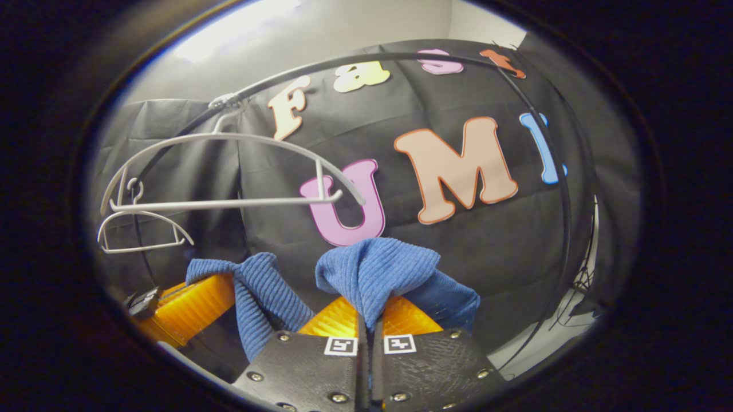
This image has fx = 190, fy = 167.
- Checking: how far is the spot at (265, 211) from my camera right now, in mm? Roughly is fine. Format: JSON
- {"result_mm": 633}
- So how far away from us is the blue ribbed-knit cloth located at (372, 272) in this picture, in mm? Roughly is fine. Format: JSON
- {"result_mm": 113}
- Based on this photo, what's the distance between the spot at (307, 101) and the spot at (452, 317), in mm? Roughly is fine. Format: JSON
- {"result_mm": 862}
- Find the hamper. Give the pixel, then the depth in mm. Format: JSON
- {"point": null, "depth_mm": null}
